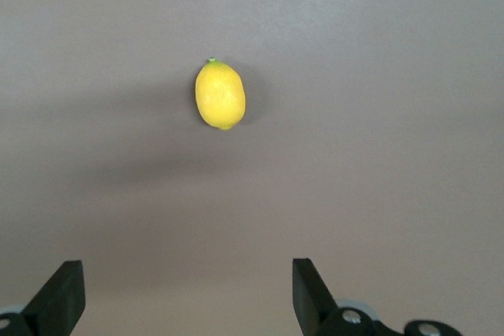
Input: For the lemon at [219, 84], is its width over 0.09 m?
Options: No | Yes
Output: No
